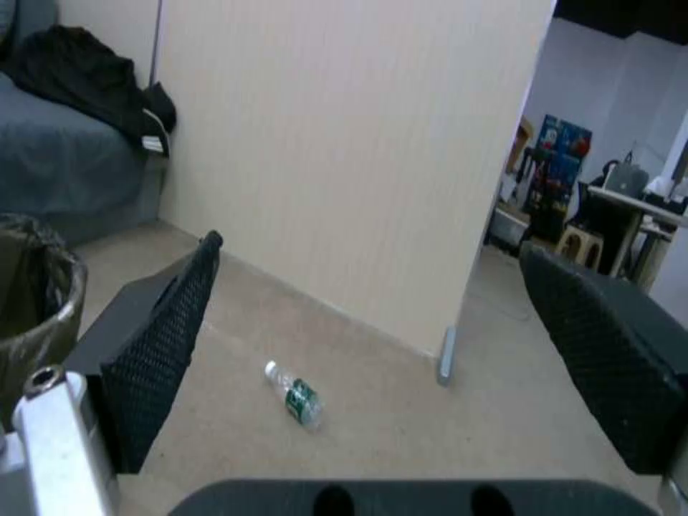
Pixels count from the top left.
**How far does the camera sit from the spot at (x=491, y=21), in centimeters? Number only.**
108.3

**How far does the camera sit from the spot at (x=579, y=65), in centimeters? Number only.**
616.1

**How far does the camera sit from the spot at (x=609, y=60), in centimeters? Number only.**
605.7

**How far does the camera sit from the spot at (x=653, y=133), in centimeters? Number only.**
588.6

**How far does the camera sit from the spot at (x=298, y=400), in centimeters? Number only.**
79.0

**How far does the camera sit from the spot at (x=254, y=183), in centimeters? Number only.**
132.9

